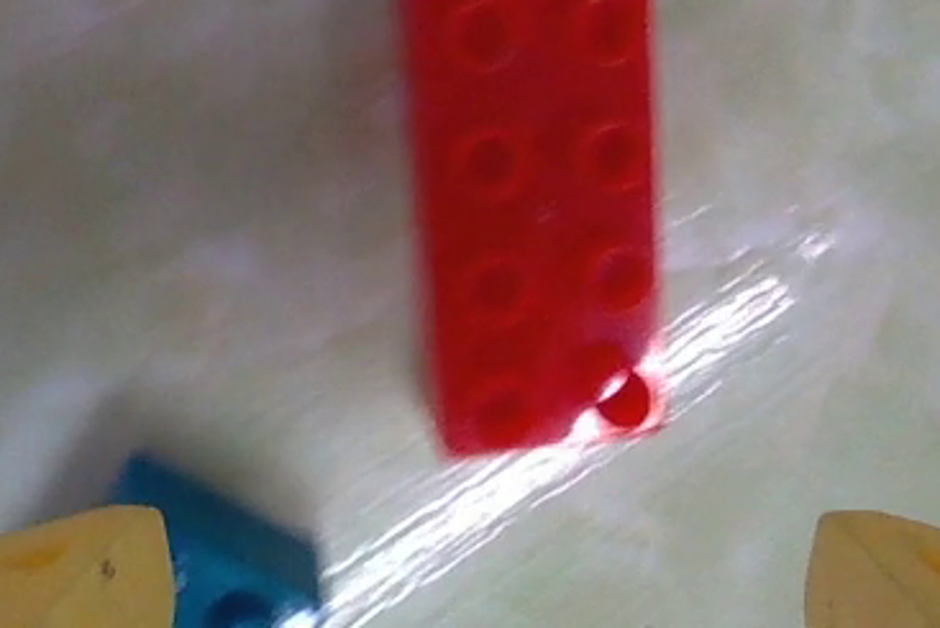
- Suppose the picture is mirrored left-to-right. Is the loose blue brick at pixel x=208, y=578 then to the left or right of the loose red brick at pixel x=528, y=208? Return JSON.
- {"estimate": "right"}
- With a dark bar growing down from the image's top, would the loose red brick at pixel x=528, y=208 stay uncovered longer than the loose blue brick at pixel x=208, y=578? Return JSON.
- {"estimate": "no"}
- If you stood in front of the camera looking at it, would the loose blue brick at pixel x=208, y=578 be on your right? Return JSON.
- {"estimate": "yes"}
